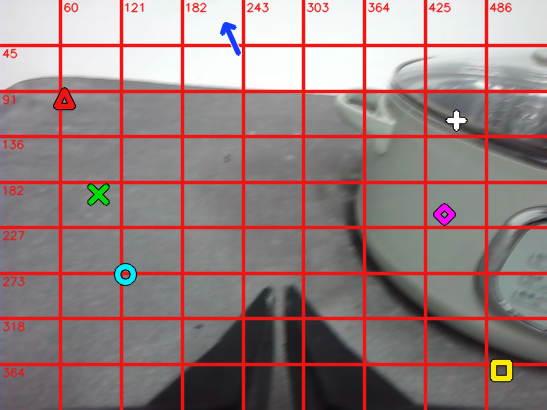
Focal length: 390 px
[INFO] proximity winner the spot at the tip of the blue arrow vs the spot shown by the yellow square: spot shown by the yellow square
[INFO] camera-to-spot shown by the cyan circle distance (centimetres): 29
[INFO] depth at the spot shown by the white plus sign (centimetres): 22
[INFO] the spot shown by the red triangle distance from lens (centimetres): 59
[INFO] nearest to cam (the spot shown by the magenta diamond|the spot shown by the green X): spot shown by the magenta diamond
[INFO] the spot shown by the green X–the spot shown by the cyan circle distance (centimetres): 12
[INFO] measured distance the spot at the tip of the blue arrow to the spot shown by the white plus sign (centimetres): 54
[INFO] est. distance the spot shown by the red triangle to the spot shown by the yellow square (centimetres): 64
